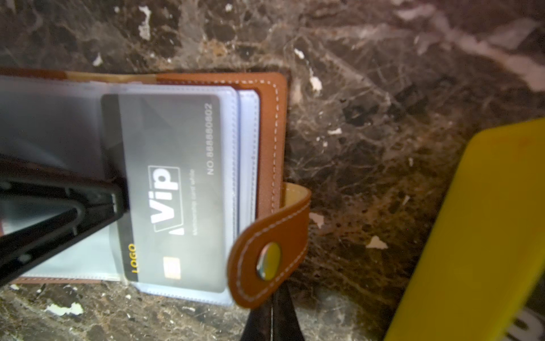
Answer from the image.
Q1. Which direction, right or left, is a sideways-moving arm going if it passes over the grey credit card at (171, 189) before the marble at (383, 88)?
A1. Right

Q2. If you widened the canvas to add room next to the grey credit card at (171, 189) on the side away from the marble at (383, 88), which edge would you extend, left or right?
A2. Left

